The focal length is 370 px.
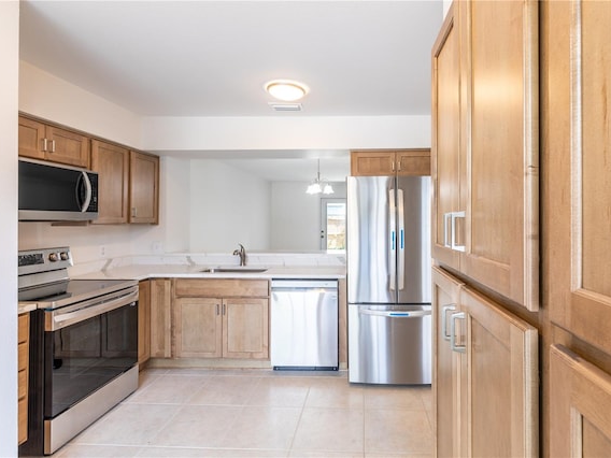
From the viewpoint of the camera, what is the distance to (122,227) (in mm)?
3725

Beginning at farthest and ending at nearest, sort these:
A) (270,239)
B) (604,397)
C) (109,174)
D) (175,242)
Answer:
(270,239), (175,242), (109,174), (604,397)

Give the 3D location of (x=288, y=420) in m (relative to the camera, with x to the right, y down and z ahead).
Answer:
(-0.11, 1.28, 2.49)

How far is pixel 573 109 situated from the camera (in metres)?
0.48

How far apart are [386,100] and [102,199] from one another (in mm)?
2443

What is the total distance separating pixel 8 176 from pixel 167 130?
6.67 feet

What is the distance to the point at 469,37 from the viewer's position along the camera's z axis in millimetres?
877

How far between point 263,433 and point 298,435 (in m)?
0.23

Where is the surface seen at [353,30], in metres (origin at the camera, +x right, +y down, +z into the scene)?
(0.25, -1.04, 1.95)

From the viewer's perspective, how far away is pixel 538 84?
0.58 metres

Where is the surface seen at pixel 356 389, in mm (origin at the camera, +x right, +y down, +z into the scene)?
(410, 1288, 2977)

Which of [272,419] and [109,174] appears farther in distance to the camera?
[109,174]

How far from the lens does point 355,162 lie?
3.47 metres

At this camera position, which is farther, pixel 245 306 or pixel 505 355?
pixel 245 306

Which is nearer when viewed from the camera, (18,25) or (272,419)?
(18,25)

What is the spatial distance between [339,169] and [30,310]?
5.24 meters

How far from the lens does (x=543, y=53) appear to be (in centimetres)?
57

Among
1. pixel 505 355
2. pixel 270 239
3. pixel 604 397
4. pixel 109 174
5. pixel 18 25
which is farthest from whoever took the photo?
pixel 270 239

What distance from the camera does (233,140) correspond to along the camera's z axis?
3.49m

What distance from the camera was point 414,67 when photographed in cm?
237

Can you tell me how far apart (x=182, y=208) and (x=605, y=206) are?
427 cm

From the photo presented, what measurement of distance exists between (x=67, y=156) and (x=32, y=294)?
1.02 m

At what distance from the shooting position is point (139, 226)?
3.91m
